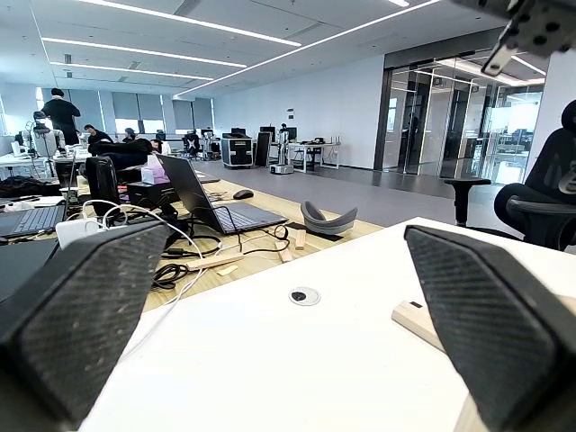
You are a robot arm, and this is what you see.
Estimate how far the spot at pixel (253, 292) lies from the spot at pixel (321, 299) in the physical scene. Straight line: 12.8 cm.
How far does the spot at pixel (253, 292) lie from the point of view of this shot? About 51.3 cm.
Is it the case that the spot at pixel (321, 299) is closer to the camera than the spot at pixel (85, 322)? no
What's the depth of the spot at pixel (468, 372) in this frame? Roughly 6.4 cm.
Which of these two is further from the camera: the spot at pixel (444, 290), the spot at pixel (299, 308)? The spot at pixel (299, 308) is farther.
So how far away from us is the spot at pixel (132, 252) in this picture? Around 7.5 cm.
